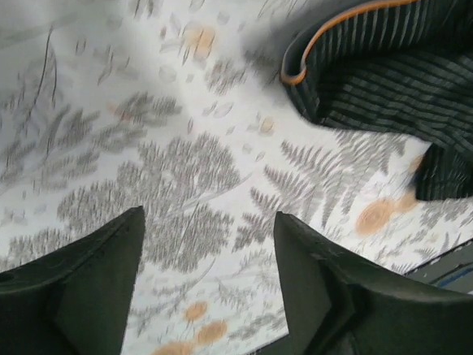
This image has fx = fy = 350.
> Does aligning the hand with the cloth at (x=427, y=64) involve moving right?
Yes.
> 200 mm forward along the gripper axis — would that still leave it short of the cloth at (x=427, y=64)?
No.
